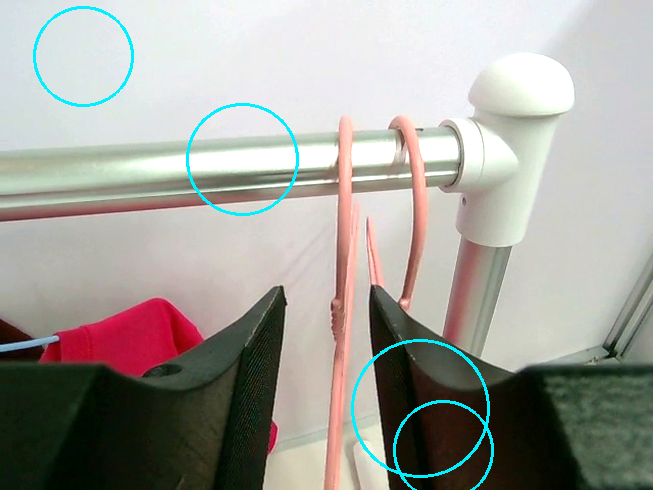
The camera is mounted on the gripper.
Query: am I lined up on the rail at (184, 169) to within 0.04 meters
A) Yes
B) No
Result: B) No
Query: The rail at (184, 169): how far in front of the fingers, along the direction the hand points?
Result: 0.010 meters.
